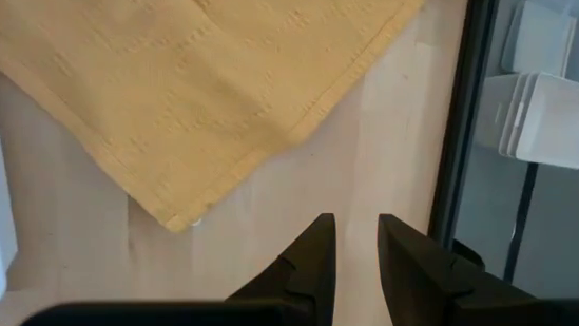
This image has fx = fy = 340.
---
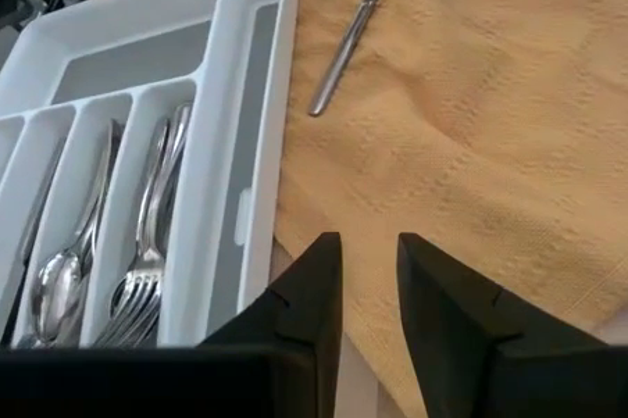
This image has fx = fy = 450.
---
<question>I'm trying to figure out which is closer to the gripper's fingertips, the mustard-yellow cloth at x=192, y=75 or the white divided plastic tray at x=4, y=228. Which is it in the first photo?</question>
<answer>The mustard-yellow cloth</answer>
